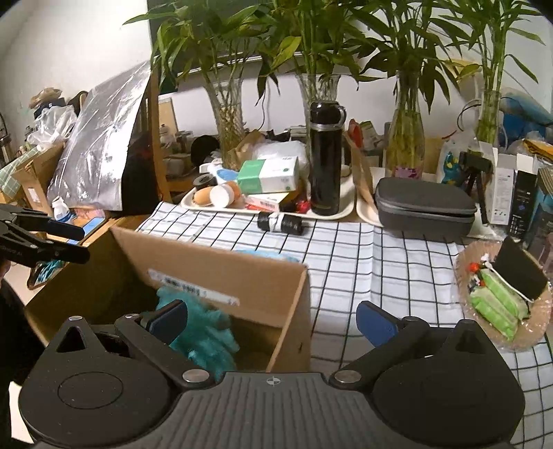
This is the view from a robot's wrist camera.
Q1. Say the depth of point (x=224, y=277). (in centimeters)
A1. 24 cm

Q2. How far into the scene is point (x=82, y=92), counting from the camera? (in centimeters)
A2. 84 cm

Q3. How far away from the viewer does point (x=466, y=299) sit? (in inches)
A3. 12 in

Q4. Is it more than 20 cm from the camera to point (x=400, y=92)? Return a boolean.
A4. True

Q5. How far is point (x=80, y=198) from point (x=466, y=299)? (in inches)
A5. 42 in

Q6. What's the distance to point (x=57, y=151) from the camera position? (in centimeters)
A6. 75 cm

